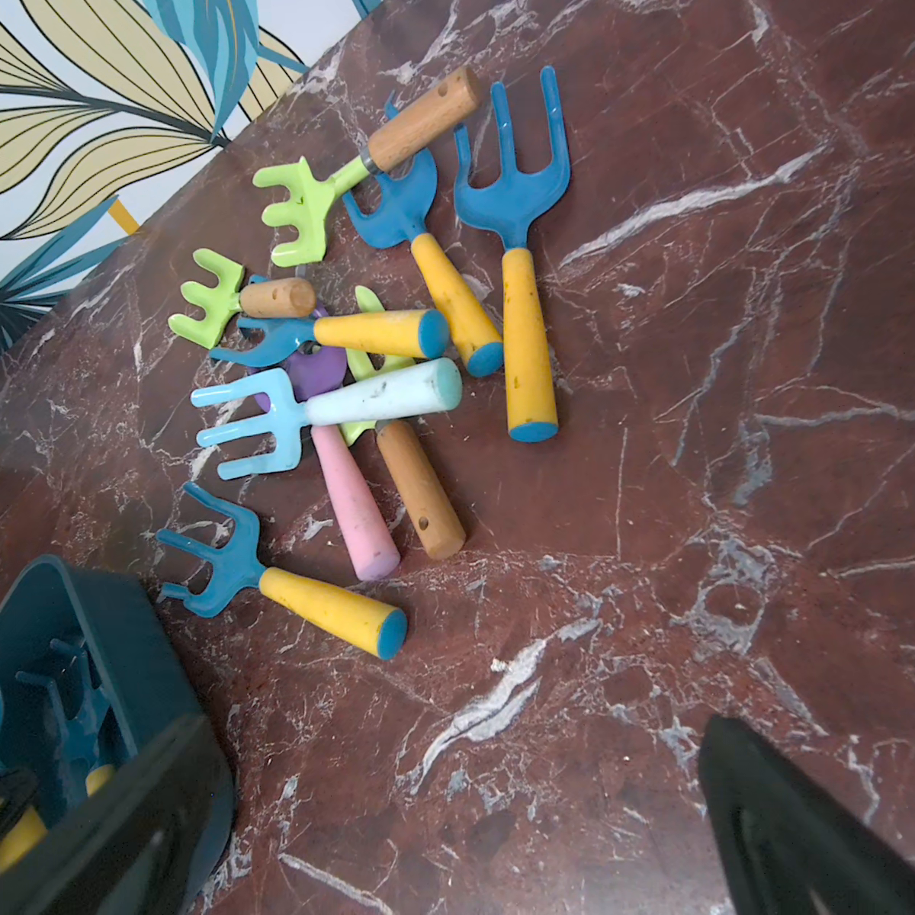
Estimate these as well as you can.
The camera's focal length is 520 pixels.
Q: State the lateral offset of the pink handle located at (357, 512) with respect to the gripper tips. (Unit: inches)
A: left: 2.3
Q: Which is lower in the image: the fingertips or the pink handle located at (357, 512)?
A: the fingertips
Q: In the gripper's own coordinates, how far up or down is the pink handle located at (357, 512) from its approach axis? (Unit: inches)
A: down: 2.9
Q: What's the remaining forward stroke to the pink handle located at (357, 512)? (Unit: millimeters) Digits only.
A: 186
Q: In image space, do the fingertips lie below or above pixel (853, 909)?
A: above
